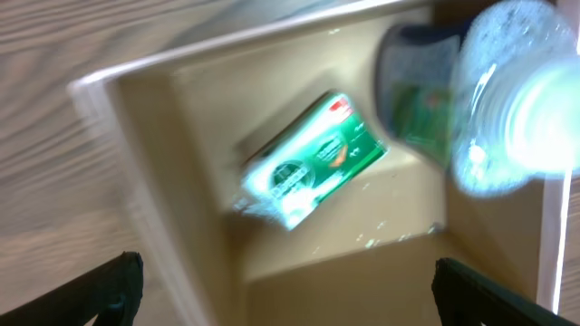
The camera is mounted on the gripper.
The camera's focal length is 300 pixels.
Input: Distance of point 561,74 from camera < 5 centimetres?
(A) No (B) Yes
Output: (A) No
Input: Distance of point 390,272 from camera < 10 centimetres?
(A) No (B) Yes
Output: (A) No
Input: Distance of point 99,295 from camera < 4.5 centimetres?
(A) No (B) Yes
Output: (A) No
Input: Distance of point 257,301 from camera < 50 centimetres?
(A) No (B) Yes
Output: (B) Yes
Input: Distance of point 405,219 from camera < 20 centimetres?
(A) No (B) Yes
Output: (A) No
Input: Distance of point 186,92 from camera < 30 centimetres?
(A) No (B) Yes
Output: (B) Yes
